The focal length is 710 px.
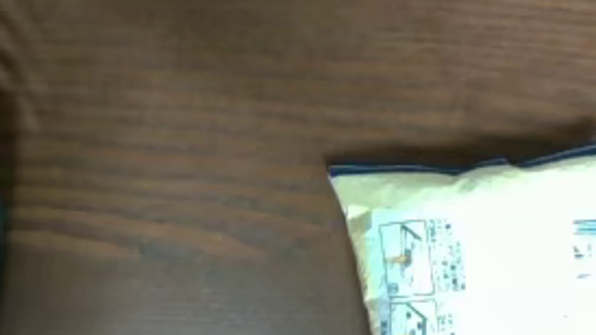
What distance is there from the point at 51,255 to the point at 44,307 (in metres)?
0.023

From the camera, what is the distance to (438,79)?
33.7cm

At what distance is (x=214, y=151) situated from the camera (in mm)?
328

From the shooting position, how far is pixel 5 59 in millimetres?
326

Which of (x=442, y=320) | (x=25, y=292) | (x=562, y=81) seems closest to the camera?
(x=442, y=320)

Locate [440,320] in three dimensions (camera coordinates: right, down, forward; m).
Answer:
(0.056, 0.060, 0.287)

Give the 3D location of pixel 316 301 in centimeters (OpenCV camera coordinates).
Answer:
(0.8, 6.0, 32.5)

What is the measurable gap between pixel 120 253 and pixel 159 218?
24 millimetres

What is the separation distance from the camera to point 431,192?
0.299 meters

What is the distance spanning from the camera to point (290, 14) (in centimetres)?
33.6

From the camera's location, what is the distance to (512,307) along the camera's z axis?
0.290m

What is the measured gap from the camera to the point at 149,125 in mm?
327

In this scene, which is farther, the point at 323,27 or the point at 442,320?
the point at 323,27

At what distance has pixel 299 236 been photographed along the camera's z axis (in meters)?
0.327

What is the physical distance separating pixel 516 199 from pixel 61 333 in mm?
206

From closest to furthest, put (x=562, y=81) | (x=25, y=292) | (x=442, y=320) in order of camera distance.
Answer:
(x=442, y=320), (x=25, y=292), (x=562, y=81)

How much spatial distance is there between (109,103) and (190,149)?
0.044 meters

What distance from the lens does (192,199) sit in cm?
32.6

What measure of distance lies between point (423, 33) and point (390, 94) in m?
0.034

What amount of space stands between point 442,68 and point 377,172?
63mm

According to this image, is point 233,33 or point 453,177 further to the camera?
point 233,33

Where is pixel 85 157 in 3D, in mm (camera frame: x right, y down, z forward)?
(-99, -5, 324)

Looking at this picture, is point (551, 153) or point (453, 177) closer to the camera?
point (453, 177)
